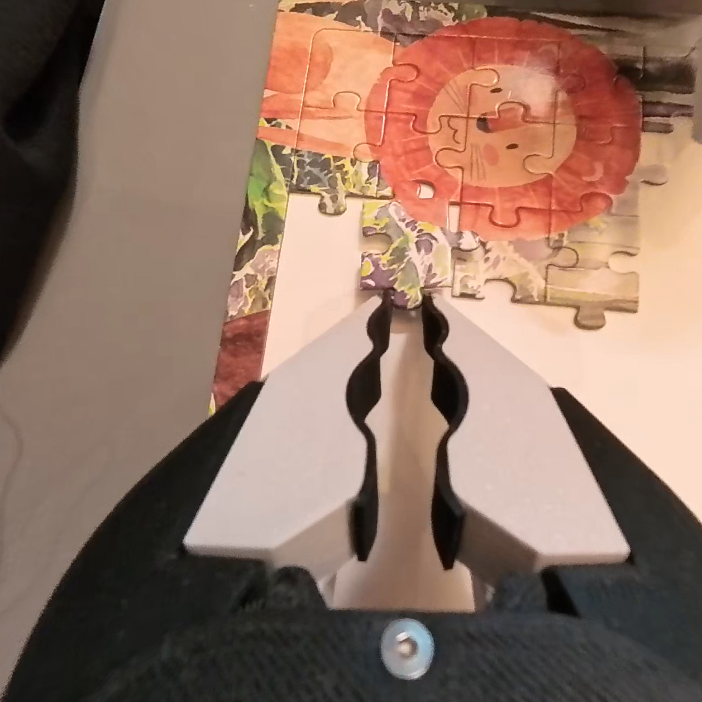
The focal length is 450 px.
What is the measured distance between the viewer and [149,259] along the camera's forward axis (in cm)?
17.3

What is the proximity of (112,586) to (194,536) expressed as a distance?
0.035 ft

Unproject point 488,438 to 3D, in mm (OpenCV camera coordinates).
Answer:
(26, 16, 80)

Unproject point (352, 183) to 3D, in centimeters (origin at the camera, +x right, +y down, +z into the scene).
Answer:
(0.2, -6.2, 16.4)

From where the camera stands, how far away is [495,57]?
16.1 centimetres

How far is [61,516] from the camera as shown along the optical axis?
0.164 metres

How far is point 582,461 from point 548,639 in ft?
0.108

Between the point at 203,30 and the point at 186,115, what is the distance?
0.122 feet

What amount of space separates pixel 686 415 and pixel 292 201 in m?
0.153

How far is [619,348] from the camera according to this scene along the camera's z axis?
0.139 m

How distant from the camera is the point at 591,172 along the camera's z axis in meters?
0.149

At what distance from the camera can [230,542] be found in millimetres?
68

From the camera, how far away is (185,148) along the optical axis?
17.7 cm

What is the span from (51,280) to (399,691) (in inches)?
7.19

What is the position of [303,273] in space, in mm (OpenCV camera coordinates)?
(-15, -28, 162)

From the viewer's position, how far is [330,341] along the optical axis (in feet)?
0.357

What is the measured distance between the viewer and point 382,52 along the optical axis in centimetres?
17.0

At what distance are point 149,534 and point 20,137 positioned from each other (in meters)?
0.161
